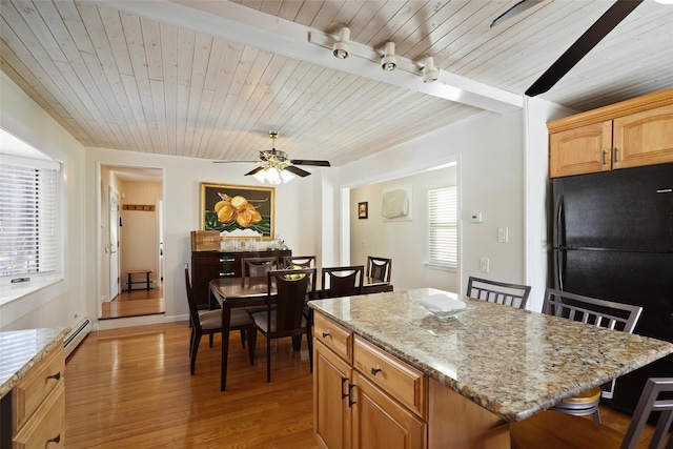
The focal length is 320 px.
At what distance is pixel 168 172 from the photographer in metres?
4.68

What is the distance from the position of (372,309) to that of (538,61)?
6.16 feet

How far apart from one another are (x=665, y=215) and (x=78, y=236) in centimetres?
537

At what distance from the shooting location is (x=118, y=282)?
612 centimetres

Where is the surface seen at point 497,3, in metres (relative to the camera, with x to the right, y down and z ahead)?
(0.76, -1.04, 1.49)

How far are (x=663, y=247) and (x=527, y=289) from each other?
0.98 m

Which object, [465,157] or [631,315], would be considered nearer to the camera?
[631,315]

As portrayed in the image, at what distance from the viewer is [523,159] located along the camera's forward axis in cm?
262

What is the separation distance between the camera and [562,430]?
116cm

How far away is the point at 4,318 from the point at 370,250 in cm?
498

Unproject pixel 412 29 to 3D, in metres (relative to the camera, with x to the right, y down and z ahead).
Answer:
(0.41, -1.04, 1.69)

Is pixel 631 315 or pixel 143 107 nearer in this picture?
pixel 631 315

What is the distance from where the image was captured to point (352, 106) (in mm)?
2797

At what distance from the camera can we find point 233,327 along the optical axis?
2949mm

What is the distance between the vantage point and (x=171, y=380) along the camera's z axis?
2812mm

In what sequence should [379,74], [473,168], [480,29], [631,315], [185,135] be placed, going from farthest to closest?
[185,135] > [473,168] > [379,74] > [480,29] > [631,315]

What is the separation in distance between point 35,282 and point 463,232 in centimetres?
397

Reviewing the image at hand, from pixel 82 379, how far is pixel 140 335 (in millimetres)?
1188

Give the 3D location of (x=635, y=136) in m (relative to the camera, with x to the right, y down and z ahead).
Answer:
(2.08, -0.61, 2.20)

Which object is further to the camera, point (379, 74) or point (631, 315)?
point (379, 74)

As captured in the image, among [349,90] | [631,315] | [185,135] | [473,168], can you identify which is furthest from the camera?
[185,135]

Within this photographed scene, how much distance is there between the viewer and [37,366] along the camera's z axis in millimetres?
1225

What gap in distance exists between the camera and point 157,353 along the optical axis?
3.41 metres
